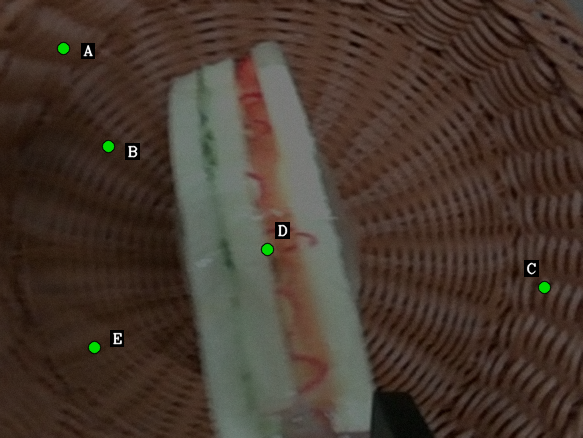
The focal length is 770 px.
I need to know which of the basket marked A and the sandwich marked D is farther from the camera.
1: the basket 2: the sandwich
1
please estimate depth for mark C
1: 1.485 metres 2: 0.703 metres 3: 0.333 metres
3
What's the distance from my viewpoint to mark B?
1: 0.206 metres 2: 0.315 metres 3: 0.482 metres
2
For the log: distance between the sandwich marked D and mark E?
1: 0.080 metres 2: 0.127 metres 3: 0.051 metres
2
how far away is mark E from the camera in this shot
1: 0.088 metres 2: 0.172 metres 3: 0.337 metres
3
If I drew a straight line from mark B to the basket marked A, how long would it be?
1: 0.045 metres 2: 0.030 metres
1
